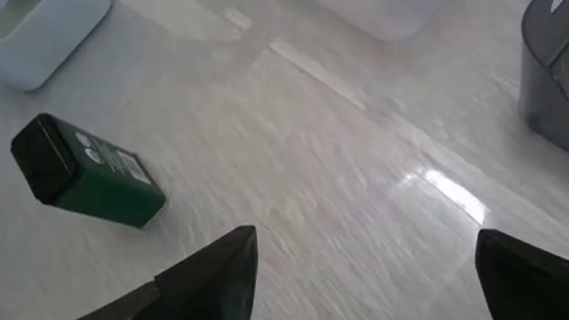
Q1. What's nearer the camera in this picture, the spot at pixel (11, 21) or the spot at pixel (527, 201)?
A1. the spot at pixel (527, 201)

Q2. Pick the nearer of the spot at pixel (540, 162) and the spot at pixel (67, 214).
A2. the spot at pixel (540, 162)

Q3. What's the camera's distance to the spot at pixel (262, 145)?
A3. about 306 millimeters

Q4. Along the viewing direction, how far away is the spot at pixel (231, 171)?
A4. about 309 millimeters

Q5. how far away is the spot at pixel (55, 26) from the camera in this shot
A5. about 385 millimeters

Q6. Using depth, how far is the spot at pixel (540, 162) from the spot at pixel (527, 201)?
A6. about 25 millimeters

